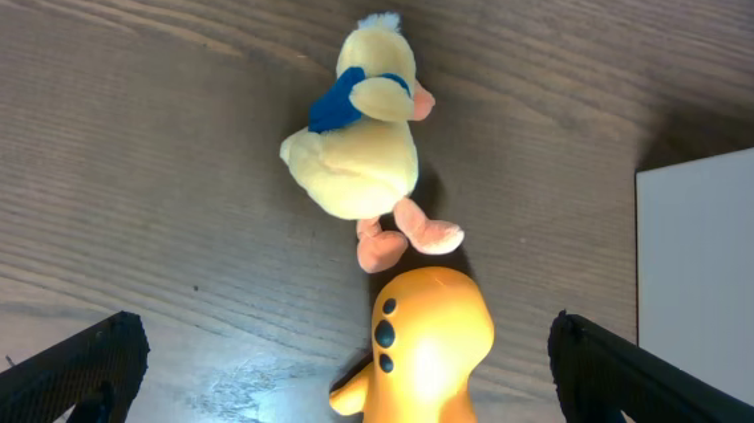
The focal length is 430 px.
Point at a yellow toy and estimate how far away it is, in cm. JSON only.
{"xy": [349, 157], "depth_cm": 22.2}
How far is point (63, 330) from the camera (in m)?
0.263
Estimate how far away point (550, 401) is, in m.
0.274
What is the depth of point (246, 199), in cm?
28.0
